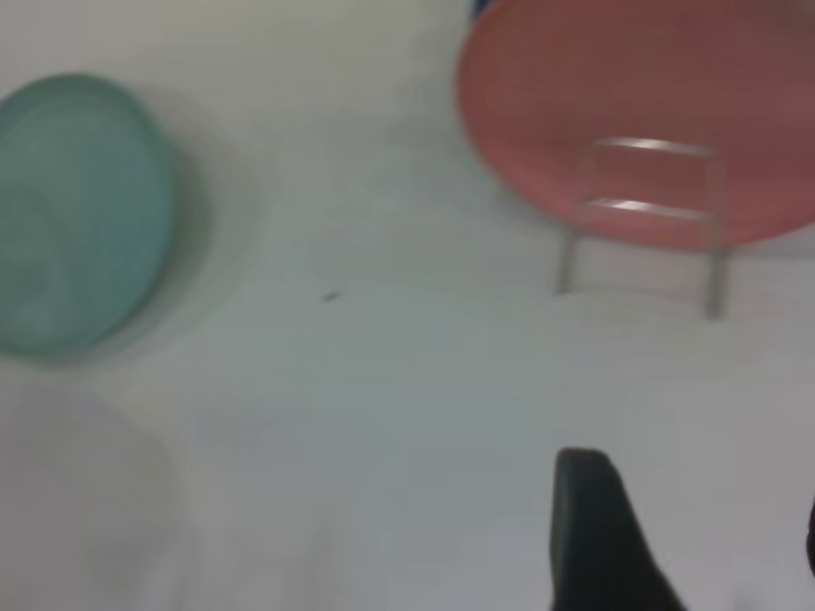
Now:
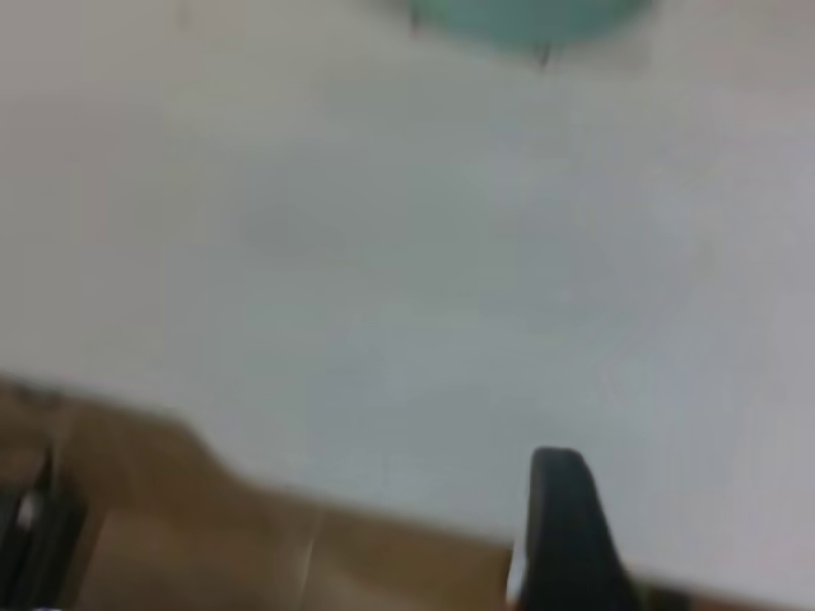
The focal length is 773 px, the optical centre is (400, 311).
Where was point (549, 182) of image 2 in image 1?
[739, 453]
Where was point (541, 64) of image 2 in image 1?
[712, 309]
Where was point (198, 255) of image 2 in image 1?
[352, 560]
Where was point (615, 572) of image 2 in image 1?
on the gripper
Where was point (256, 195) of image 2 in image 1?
[408, 486]
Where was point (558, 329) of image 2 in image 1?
out of view
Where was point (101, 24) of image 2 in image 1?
[248, 309]
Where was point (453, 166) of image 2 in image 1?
[621, 438]
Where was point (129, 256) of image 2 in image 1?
[285, 564]
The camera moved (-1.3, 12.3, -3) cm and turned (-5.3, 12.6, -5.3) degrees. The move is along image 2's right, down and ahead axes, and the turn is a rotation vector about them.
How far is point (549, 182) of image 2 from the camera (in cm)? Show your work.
Match in image 1: (739, 453)
Lens distortion: small
Corrected for the turn = (739, 453) rotated by (5.3, -12.6, 5.3) degrees = (539, 394)
Disparity in y = 394 - 182 = 212 px
Pixels from centre = 394 - 311 = 83 px
Depth = (focal length * move down - pixels from centre * move ahead) / disparity = (773 * 12.3 - 83 * (-3)) / 212 = (9507.9 - (-249)) / 212 = 9756.9 / 212 = 46.0 cm
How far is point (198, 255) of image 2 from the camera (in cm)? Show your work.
Match in image 1: (352, 560)
Lens distortion: small
Corrected for the turn = (352, 560) rotated by (5.3, -12.6, 5.3) degrees = (159, 478)
Disparity in y = 478 - 255 = 223 px
Pixels from centre = 478 - 311 = 167 px
Depth = (focal length * move down - pixels from centre * move ahead) / disparity = (773 * 12.3 - 167 * (-3)) / 223 = (9507.9 - (-501)) / 223 = 10008.9 / 223 = 44.9 cm
